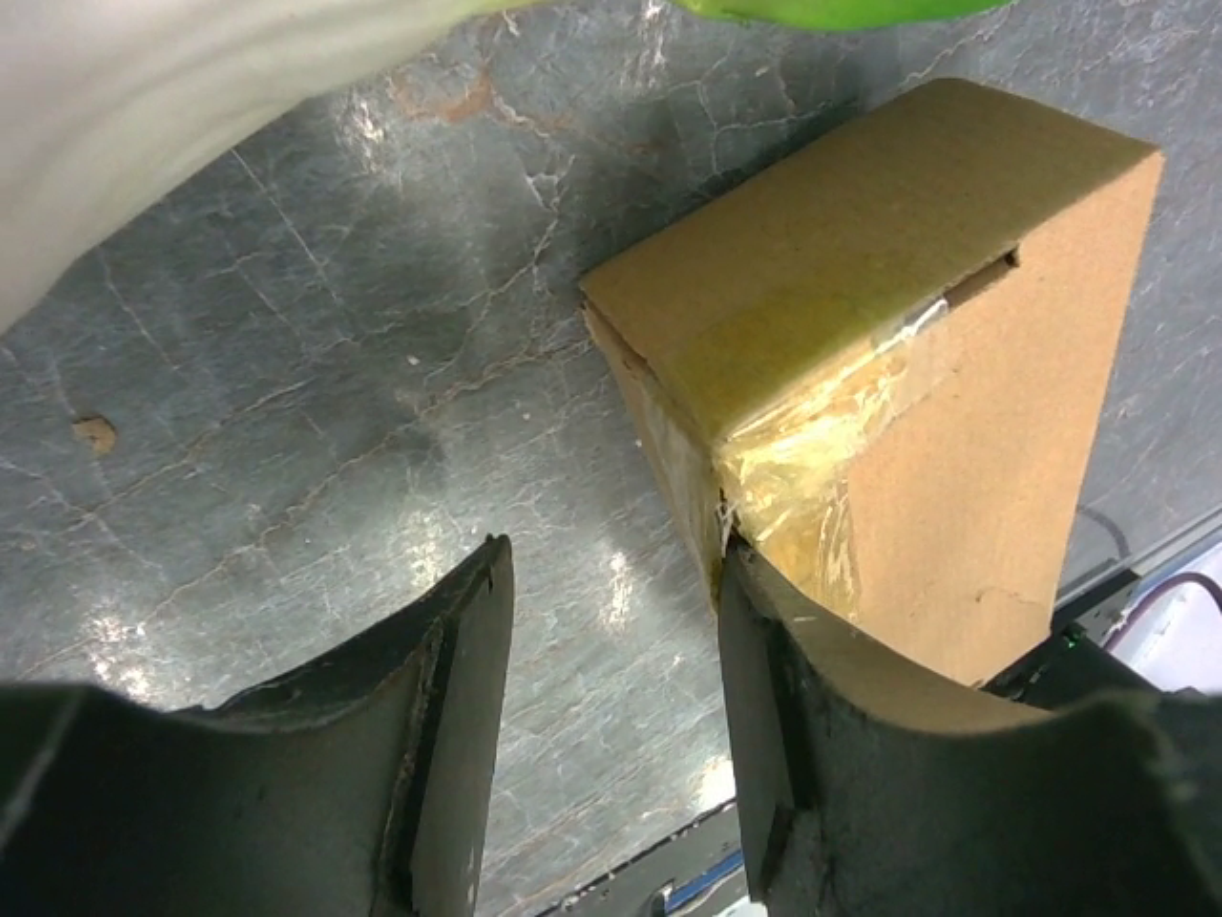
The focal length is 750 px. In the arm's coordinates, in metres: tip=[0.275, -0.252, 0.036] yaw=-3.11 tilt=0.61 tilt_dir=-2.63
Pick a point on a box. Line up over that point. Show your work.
Box: at (863, 352)
Going straight down, the gripper lands at: (541, 482)
Offset right in the image ≈ 0.031 m
Offset up in the image ≈ 0.049 m
Image right, in the arm's axes = (cos(yaw), sin(yaw)) = (cos(-3.11), sin(-3.11)) = (-1.000, -0.032)
Image up, in the arm's axes = (-sin(yaw), cos(yaw)) = (0.032, -1.000)
Move = offset right * image right + offset up * image up = 0.031 * (-1.000, -0.032) + 0.049 * (0.032, -1.000) = (-0.029, -0.050) m
Target = tip + move = (0.275, -0.252) + (-0.029, -0.050) = (0.246, -0.302) m
Distance to move = sqrt((-0.029)^2 + (-0.050)^2) = 0.058 m
Lined up before moving (within 0.02 m)? 0.058 >= 0.02, so no
